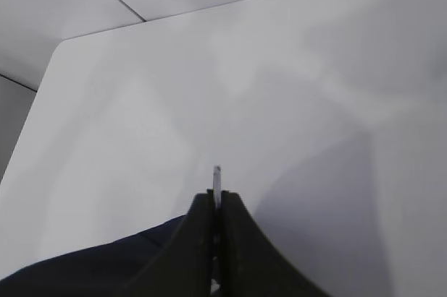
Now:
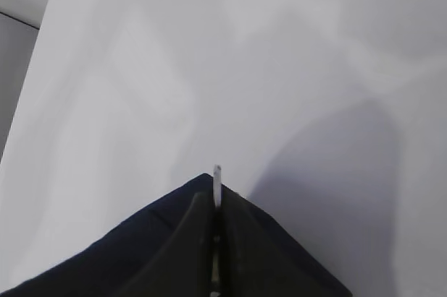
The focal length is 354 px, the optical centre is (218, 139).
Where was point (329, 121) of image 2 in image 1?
[316, 176]
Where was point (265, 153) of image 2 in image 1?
[260, 206]
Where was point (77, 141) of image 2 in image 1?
[75, 196]
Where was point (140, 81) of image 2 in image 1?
[141, 139]
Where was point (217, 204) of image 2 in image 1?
on the gripper
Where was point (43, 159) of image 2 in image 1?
[39, 215]
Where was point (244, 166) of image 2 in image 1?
hidden
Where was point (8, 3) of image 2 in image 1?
[9, 67]
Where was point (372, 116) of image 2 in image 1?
[354, 172]
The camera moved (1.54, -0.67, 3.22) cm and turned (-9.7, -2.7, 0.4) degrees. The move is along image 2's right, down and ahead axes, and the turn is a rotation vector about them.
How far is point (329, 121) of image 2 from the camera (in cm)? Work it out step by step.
Match in image 1: (316, 176)
Lens distortion: small
Without the rotation = (316, 176) rotated by (9.7, 2.7, -0.4) degrees = (334, 115)
Disparity in y = 115 - 121 = -6 px, too small to triangulate
Estimated depth ≈ 28.9 cm
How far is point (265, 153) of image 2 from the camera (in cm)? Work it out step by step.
Match in image 1: (260, 206)
Lens distortion: small
Without the rotation = (260, 206) rotated by (9.7, 2.7, -0.4) degrees = (276, 145)
Disparity in x = 276 - 265 = 11 px
Pixels from centre = 276 - 218 = 58 px
Depth = (focal length × move right - pixels from centre × move ahead) / disparity = (354 × 1.54 - 58 × 3.22) / 11 = (545.16 - 186.76) / 11 = 358.4 / 11 = 32.6 cm
